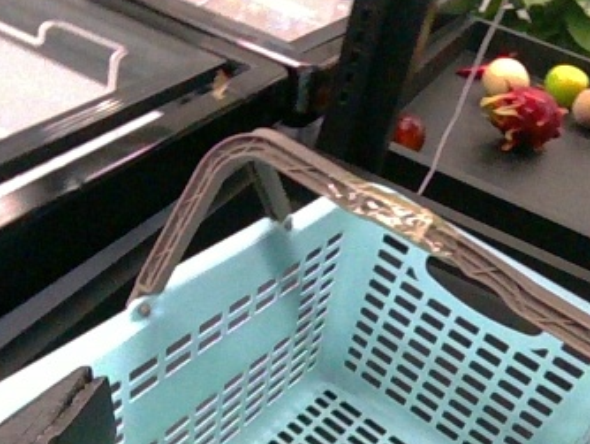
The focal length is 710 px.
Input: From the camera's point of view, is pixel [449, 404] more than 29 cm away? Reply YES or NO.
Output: YES
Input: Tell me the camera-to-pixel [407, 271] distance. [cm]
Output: 60.2 cm
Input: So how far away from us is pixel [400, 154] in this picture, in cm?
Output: 95.8 cm
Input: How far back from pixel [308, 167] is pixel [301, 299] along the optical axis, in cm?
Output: 21.6 cm
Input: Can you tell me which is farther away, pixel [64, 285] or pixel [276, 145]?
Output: pixel [64, 285]
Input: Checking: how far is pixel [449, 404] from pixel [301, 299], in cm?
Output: 16.6 cm
